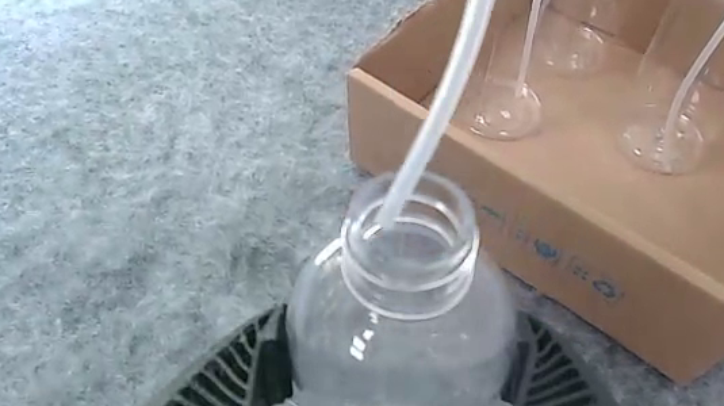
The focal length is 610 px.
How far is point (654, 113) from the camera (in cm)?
27.2
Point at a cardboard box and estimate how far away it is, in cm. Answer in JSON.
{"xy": [675, 263], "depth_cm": 18.0}
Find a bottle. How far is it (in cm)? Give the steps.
Pixel: (402, 320)
Opposite edges: (292, 356), (511, 348)
Size in pixels = √((511 − 292)² + (356 − 348)²) = 219 px
True size ≈ 4.1 cm
Depth = focal length × true size ÷ size in pixels = 610 × 4.1 ÷ 219 = 11.4 cm
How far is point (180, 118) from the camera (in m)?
0.287
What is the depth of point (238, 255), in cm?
24.4
